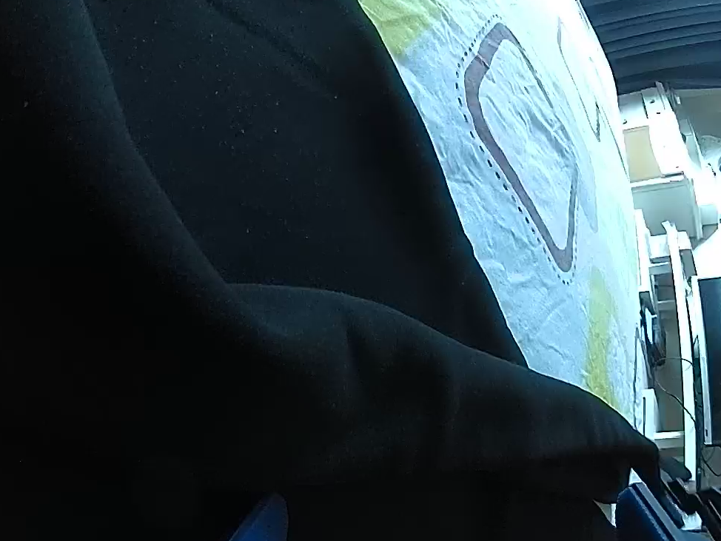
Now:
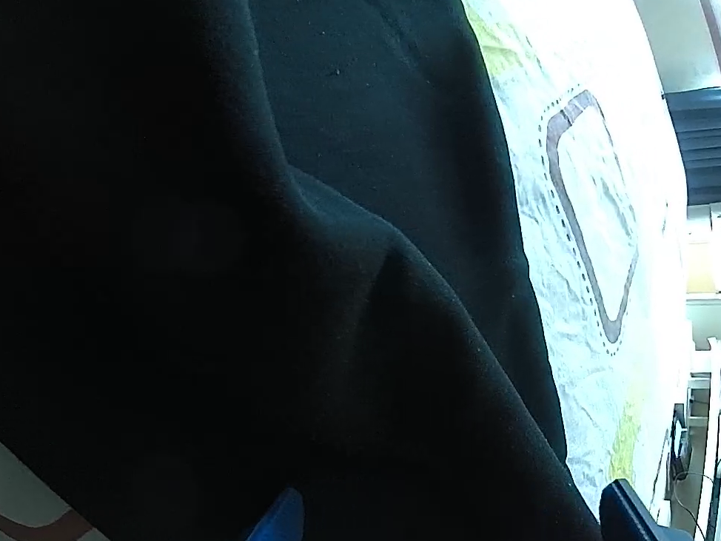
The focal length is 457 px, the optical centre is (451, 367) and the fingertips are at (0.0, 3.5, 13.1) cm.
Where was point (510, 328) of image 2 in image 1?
[466, 317]
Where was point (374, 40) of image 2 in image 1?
[269, 75]
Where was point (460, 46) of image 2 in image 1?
[360, 42]
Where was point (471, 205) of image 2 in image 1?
[400, 198]
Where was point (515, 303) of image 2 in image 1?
[466, 290]
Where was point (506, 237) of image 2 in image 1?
[444, 230]
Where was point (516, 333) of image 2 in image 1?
[474, 320]
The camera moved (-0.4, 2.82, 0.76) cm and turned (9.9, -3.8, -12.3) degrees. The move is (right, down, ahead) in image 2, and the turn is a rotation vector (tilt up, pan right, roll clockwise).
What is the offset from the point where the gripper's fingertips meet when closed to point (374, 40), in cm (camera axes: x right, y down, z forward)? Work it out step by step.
In image 1: (269, 75)
Lens distortion: too large to triangulate
Estimated depth ~ 12.1 cm
Right of the camera ~ -2.5 cm
Down from the camera ~ -10.8 cm
From the fingertips = (right, down, depth) - fingertips = (-2.5, -10.8, 12.1) - (0.0, 3.5, 13.1) = (-2.5, -14.3, -1.0) cm
Would the fingertips close on that exact spot? no
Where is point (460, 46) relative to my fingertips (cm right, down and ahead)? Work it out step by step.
In image 1: (360, 42)
Lens distortion: large, but it mostly cancels out here
With the camera's turn undone = (360, 42) rotated by (-9.9, 3.8, 12.3) degrees = (454, 143)
Shift in y = 143 - 46 = 97 px
Pixels from centre = 143 - 367 = -224 px
Depth = (focal length * move down - pixels from centre * move ahead) / shift = (457 * 2.82 - (-224) * 0.76) / 97 = (1288.74 - (-170.24)) / 97 = 1458.98 / 97 = 15.0 cm
Right of the camera ~ 0.4 cm
Down from the camera ~ -12.8 cm
From the fingertips = (right, down, depth) - fingertips = (0.4, -12.8, 15.0) - (0.0, 3.5, 13.1) = (0.4, -16.3, 1.9) cm
Would the fingertips close on that exact spot? no
